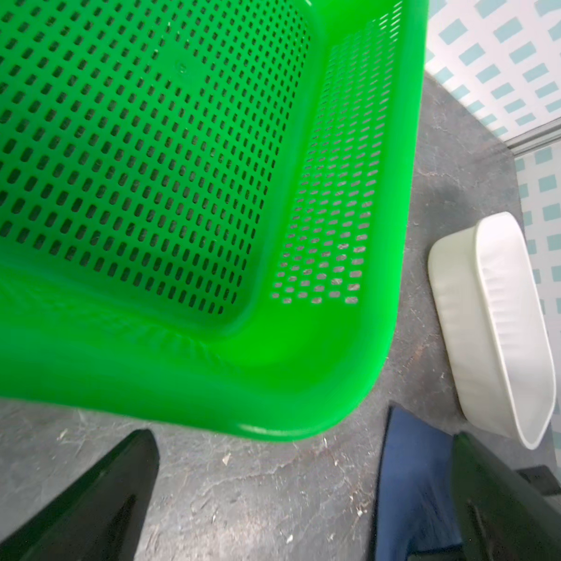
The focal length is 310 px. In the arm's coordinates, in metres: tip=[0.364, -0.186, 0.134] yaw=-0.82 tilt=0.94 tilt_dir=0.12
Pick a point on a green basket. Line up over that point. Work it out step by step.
Green basket: at (128, 176)
Where the gripper would land: (261, 439)
Offset right in the picture ~ -0.038 m
Offset up in the picture ~ 0.120 m
Picture right, in the arm's axes = (cos(yaw), sin(yaw)) = (cos(-0.82), sin(-0.82)) = (0.682, -0.731)
Picture up, in the arm's axes = (-sin(yaw), cos(yaw)) = (0.731, 0.682)
Move = offset right * picture right + offset up * picture up = -0.038 * (0.682, -0.731) + 0.120 * (0.731, 0.682) = (0.062, 0.110) m
Goal = tip + move = (0.364, -0.186) + (0.062, 0.110) = (0.426, -0.076) m
Length of the move = sqrt(0.062**2 + 0.110**2) = 0.126 m
Lined up already (within 0.02 m)? 0.126 >= 0.02, so no
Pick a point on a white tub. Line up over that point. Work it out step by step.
White tub: at (492, 330)
Where the gripper would land: (261, 439)
Offset right in the picture ~ 0.284 m
Offset up in the picture ~ 0.048 m
Picture right, in the arm's axes = (cos(yaw), sin(yaw)) = (cos(-0.82), sin(-0.82)) = (0.682, -0.731)
Picture up, in the arm's axes = (-sin(yaw), cos(yaw)) = (0.731, 0.682)
Move = offset right * picture right + offset up * picture up = 0.284 * (0.682, -0.731) + 0.048 * (0.731, 0.682) = (0.229, -0.175) m
Goal = tip + move = (0.364, -0.186) + (0.229, -0.175) = (0.593, -0.361) m
Length of the move = sqrt(0.229**2 + (-0.175)**2) = 0.288 m
Lined up already (within 0.02 m)? 0.288 >= 0.02, so no
